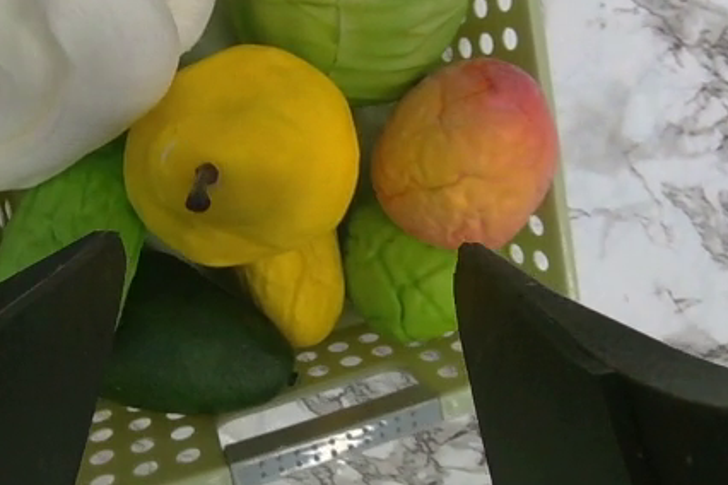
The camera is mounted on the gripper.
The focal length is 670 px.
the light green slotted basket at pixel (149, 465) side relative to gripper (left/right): Left.
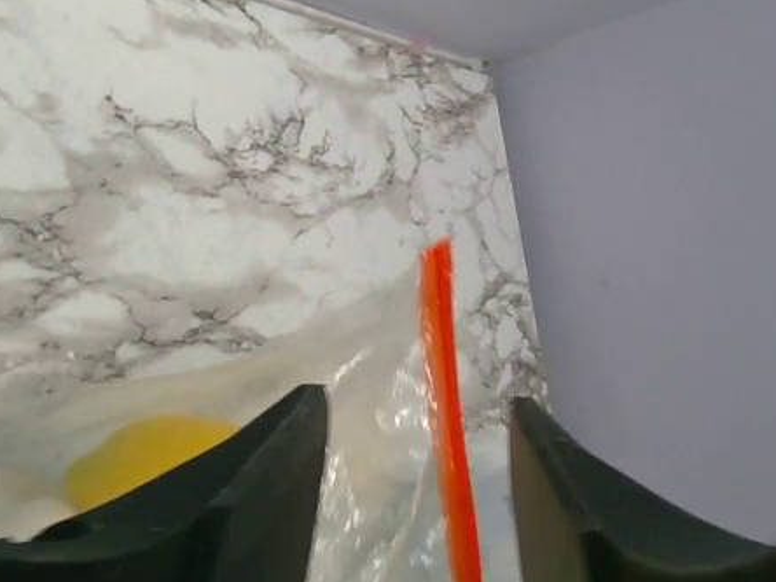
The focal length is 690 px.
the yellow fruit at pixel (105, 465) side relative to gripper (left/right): Left.
